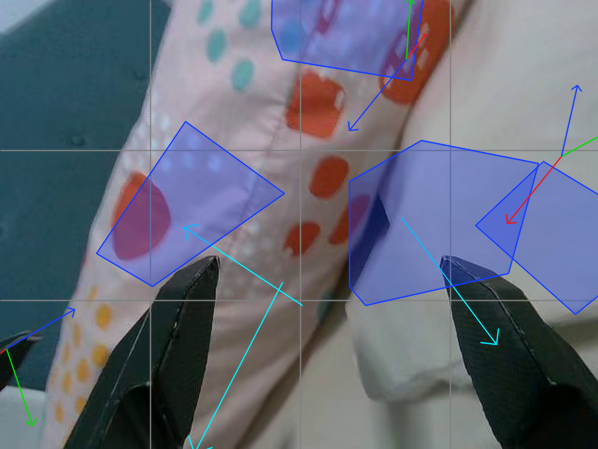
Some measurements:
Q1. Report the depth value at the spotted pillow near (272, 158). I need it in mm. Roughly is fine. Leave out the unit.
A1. 183

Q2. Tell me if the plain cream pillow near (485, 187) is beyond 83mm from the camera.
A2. Yes.

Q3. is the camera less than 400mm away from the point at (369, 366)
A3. Yes.

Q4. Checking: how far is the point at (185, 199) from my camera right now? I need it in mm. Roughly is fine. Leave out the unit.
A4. 204

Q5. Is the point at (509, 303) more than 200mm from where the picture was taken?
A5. No.

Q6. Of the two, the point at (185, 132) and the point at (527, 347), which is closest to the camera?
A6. point at (527, 347)

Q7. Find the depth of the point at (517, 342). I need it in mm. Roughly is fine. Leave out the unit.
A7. 74

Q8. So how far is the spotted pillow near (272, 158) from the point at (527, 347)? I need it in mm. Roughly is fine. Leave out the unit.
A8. 136

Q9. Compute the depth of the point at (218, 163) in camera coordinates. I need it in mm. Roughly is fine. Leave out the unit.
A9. 192

